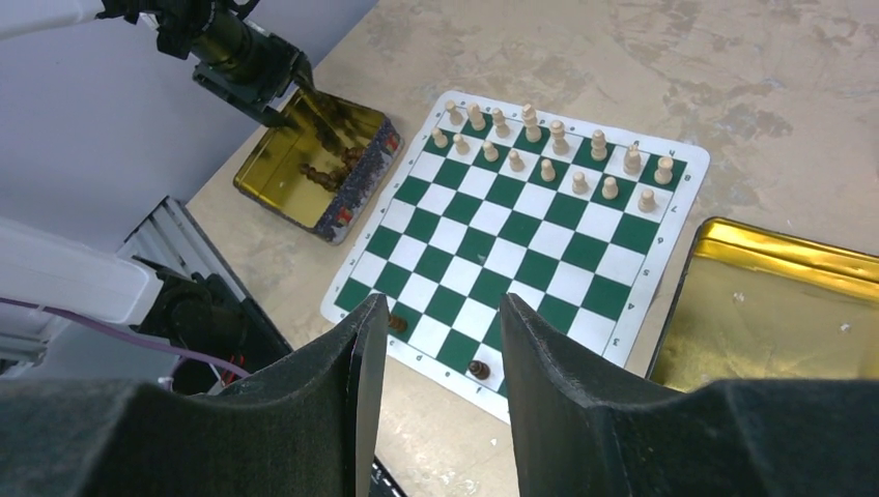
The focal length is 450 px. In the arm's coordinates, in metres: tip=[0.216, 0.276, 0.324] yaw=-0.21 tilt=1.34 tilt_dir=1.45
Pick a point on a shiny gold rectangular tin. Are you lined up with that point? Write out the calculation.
Shiny gold rectangular tin: at (773, 315)
Going straight down, the gripper lands at: (559, 403)
Error right in the image ≈ 0.190 m
Error up in the image ≈ 0.065 m
Image right, in the arm's axes = (cos(yaw), sin(yaw)) = (cos(-0.21), sin(-0.21)) = (0.978, -0.208)
Image up, in the arm's axes = (-sin(yaw), cos(yaw)) = (0.208, 0.978)
Move = error right × image right + error up × image up = 0.190 × (0.978, -0.208) + 0.065 × (0.208, 0.978) = (0.199, 0.024) m
New position = tip + move = (0.216, 0.276) + (0.199, 0.024) = (0.415, 0.300) m
Distance to move = √(0.199² + 0.024²) = 0.200 m
Lined up (within 0.02 m)? 0.200 ≥ 0.02, so no
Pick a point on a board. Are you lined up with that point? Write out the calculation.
Board: at (480, 232)
Going straight down, the gripper lands at: (559, 403)
Error right in the image ≈ -0.068 m
Error up in the image ≈ 0.186 m
Image right, in the arm's axes = (cos(yaw), sin(yaw)) = (cos(-0.21), sin(-0.21)) = (0.978, -0.208)
Image up, in the arm's axes = (-sin(yaw), cos(yaw)) = (0.208, 0.978)
Move = error right × image right + error up × image up = -0.068 × (0.978, -0.208) + 0.186 × (0.208, 0.978) = (-0.028, 0.196) m
New position = tip + move = (0.216, 0.276) + (-0.028, 0.196) = (0.188, 0.472) m
Distance to move = √((-0.028)² + 0.196²) = 0.198 m
Lined up (within 0.02 m)? 0.198 ≥ 0.02, so no
